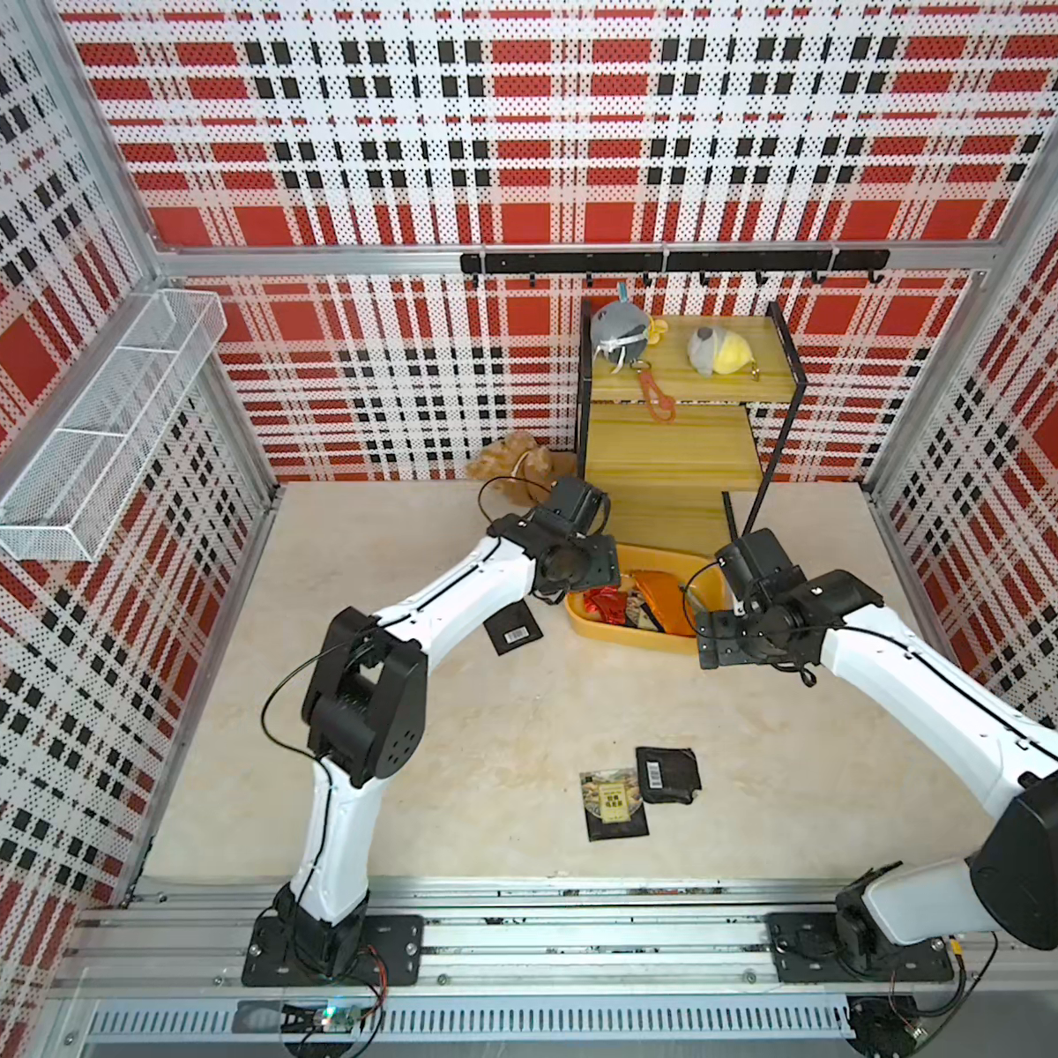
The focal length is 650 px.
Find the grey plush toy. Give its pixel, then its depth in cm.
(619, 328), 87.0 cm
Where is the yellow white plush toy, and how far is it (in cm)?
(712, 351), 86.6 cm
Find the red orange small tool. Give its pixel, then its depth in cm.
(661, 406), 86.2 cm
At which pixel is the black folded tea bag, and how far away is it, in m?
(666, 774), 0.885 m
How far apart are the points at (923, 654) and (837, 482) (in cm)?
83.3
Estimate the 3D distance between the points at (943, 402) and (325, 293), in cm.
101.9
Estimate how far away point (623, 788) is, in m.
0.87
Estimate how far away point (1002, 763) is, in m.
0.44
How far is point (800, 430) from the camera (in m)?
1.21
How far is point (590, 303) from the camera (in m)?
0.98
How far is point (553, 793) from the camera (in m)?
0.87
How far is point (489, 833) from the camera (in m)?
0.84
